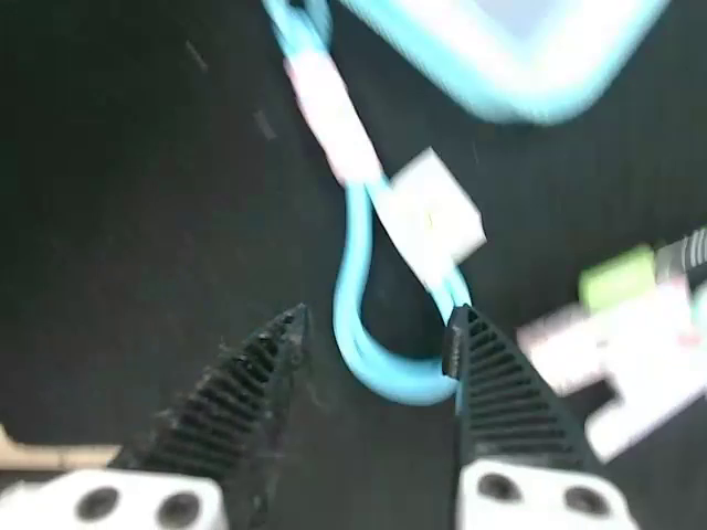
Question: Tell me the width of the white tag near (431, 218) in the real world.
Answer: 3.0 centimetres

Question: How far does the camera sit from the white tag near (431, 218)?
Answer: 17.8 centimetres

